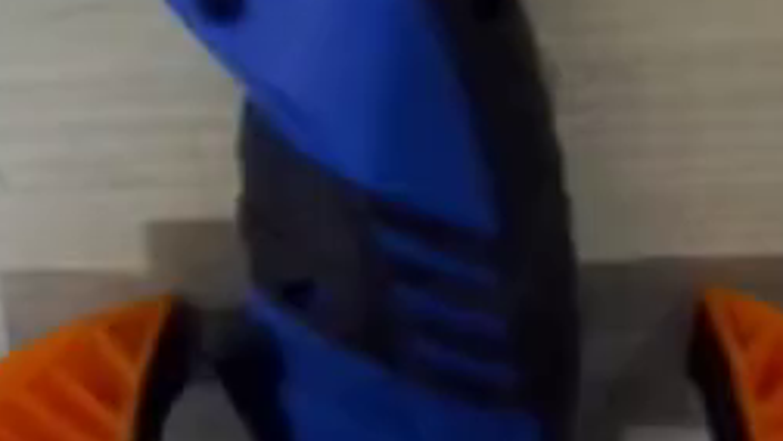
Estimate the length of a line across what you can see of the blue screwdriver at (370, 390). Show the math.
Real size ≈ 5.8 cm
Endpoints: (236, 409), (578, 363)
Size in the image = √((578 − 236)² + (409 − 363)²) = 345 px
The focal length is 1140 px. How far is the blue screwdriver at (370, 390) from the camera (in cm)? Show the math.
Depth = focal length × real size / size in the image = 1140 × 5.8 / 345 = 19.2 cm
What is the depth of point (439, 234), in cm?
17.6
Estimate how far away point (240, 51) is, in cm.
17.3
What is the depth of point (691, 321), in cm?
19.2
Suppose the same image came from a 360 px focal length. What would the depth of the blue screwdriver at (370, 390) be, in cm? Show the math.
Depth = focal length × real size / size in the image = 360 × 5.8 / 345 = 6.1 cm
